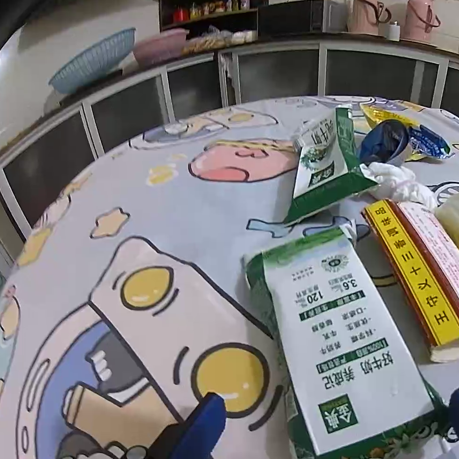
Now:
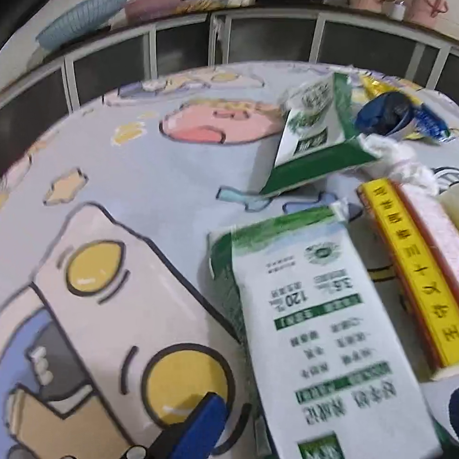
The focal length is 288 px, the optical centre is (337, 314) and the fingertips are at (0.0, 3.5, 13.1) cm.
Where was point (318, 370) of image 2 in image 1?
[333, 347]
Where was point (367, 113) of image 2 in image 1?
[369, 141]
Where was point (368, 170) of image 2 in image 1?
[373, 194]
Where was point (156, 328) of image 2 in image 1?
[203, 332]
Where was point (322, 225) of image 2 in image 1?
[334, 242]
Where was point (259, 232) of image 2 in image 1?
[284, 251]
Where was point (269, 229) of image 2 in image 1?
[292, 248]
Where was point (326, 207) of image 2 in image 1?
[337, 228]
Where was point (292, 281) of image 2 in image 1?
[311, 285]
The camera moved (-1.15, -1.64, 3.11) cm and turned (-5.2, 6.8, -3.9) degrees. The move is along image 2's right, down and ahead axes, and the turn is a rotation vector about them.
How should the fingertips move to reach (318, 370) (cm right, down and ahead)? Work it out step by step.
In image 1: (333, 347)
Lens distortion: small
With the camera's turn undone = (333, 347) rotated by (5.2, -6.8, 3.9) degrees = (297, 319)
Disparity in y = 319 − 370 = -51 px
Pixels from centre = 319 − 314 = 5 px
Depth = (focal length × move down − pixels from centre × move ahead) / disparity = (288 × (-1.64) − 5 × 3.11) / (-51) = (-472.32 − 15.55) / (-51) = -487.87 / (-51) = 9.6 cm
Right of the camera = (x − centre x) × depth / focal length = (318 − 337) × 9.6 / 288 = -0.6 cm
Down from the camera = (y − centre y) × depth / focal length = (370 − 314) × 9.6 / 288 = 1.9 cm
Offset = (right, down, depth) − fingertips = (-0.6, 1.9, 9.6) − (0.0, 3.5, 13.1) = (-0.6, -1.6, -3.5) cm
If I closed now, would that point be between the fingertips? no
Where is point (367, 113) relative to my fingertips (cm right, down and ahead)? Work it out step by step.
In image 1: (369, 141)
Lens distortion: too large to triangulate
Estimated depth ≈ 20.9 cm
Right of the camera ≈ 2.6 cm
Down from the camera ≈ -17.9 cm
Offset = (right, down, depth) − fingertips = (2.6, -17.9, 20.9) − (0.0, 3.5, 13.1) = (2.6, -21.4, 7.8) cm
If I closed now, would that point be between the fingertips? no
